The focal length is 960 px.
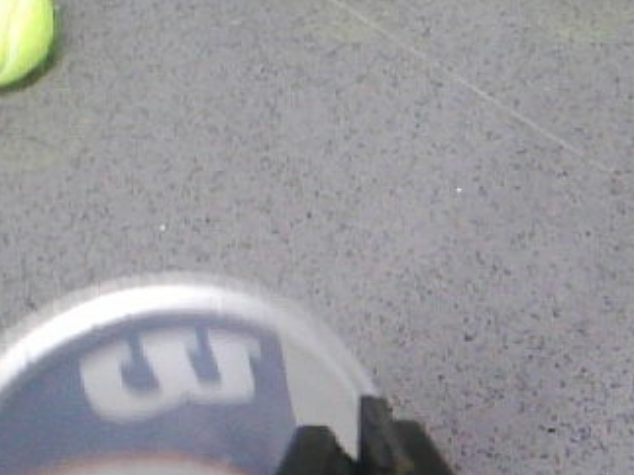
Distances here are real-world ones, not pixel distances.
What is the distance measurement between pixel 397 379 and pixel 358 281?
5.1 cm

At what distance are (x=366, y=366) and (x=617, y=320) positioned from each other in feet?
0.344

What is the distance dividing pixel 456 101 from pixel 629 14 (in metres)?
0.105

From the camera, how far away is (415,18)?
50.6 centimetres

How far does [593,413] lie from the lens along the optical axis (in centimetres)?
36.9

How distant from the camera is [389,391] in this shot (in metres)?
0.384

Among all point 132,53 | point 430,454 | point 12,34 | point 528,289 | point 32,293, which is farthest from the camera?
point 132,53

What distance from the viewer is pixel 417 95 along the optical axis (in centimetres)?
47.4

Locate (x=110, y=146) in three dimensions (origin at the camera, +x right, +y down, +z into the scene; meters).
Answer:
(-0.100, -0.044, 0.476)

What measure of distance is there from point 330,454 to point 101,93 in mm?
414

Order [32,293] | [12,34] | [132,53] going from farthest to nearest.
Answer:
[132,53] > [12,34] > [32,293]

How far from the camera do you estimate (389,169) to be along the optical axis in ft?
1.475

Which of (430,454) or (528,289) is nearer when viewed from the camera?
(430,454)

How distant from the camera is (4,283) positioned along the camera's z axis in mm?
436

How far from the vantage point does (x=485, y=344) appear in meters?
0.391

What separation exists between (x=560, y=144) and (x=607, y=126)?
0.97 inches

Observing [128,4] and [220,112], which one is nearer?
[220,112]

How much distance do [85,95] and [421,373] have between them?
23.3 centimetres

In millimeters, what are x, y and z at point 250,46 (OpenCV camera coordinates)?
(-35, -99, 506)

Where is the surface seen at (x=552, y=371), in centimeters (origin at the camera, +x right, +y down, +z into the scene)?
(9.4, 5.4, 38.1)

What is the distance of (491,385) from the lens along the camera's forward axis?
380 mm

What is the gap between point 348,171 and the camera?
452 mm

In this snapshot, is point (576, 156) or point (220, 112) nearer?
point (576, 156)
